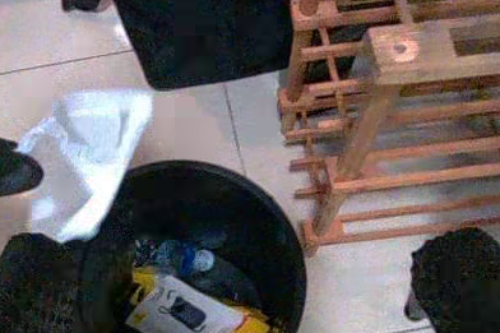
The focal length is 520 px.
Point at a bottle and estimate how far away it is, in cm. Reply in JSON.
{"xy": [180, 258], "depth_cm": 65.0}
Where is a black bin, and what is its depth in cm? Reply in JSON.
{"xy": [239, 207], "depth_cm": 55.9}
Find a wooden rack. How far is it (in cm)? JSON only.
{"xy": [447, 28], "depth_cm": 31.6}
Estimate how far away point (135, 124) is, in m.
0.268
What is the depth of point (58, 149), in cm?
26.2
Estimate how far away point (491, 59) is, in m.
0.308
